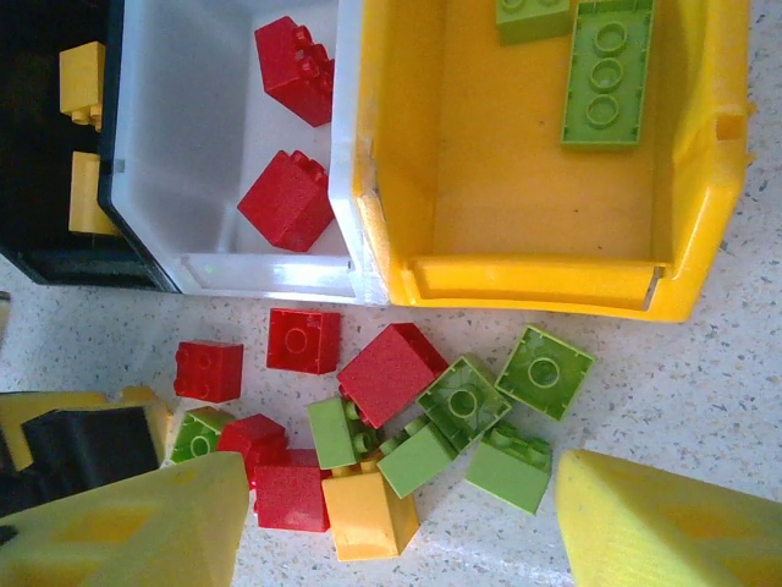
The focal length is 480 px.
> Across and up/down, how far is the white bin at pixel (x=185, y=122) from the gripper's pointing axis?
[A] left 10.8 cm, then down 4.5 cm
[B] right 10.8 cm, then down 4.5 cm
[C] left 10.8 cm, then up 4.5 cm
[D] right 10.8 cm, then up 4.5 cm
C
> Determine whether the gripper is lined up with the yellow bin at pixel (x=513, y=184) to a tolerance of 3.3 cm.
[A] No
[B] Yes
A
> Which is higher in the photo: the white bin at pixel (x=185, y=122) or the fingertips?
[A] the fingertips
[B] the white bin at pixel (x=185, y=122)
B
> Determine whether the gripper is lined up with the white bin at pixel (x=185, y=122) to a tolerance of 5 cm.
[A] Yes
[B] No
B
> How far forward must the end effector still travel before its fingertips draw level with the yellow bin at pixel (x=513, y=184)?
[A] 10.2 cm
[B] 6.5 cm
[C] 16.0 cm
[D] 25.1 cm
C
